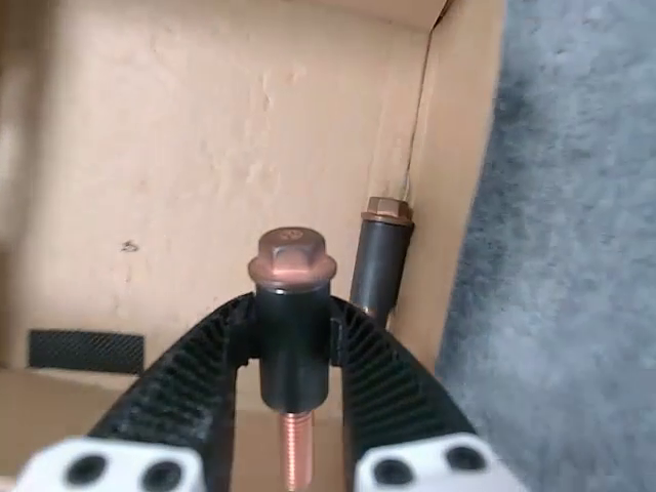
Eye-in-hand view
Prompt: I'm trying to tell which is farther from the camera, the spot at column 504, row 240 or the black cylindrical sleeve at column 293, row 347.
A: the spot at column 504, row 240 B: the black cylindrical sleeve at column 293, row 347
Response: A

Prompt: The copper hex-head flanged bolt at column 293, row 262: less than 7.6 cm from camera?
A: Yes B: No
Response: B

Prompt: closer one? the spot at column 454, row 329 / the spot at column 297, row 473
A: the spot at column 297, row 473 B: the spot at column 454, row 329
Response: A

